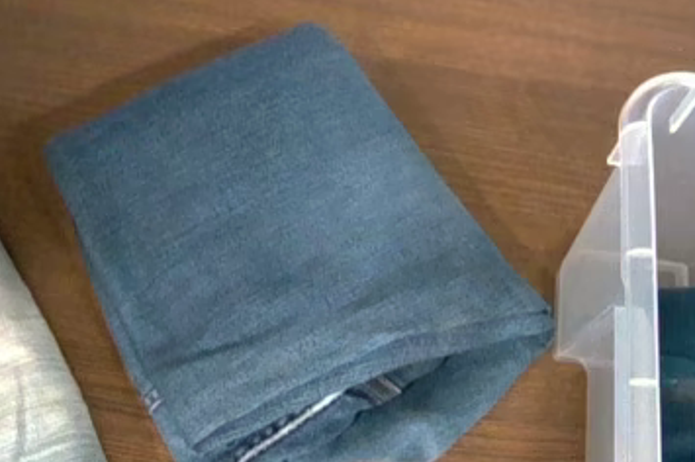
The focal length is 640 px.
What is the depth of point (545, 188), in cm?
40.4
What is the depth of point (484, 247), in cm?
35.0
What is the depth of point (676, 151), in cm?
29.2
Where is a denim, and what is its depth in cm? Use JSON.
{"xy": [329, 323], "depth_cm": 31.0}
